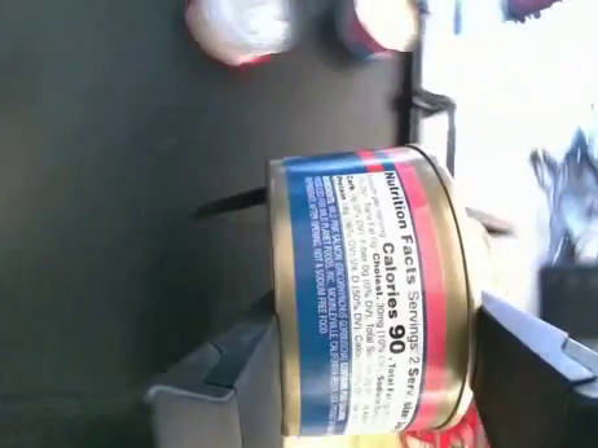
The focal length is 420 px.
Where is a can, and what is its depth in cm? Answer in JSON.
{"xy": [377, 241], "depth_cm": 8.8}
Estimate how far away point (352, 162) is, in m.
0.103
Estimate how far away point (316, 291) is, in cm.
8.5
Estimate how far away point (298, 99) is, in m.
0.444
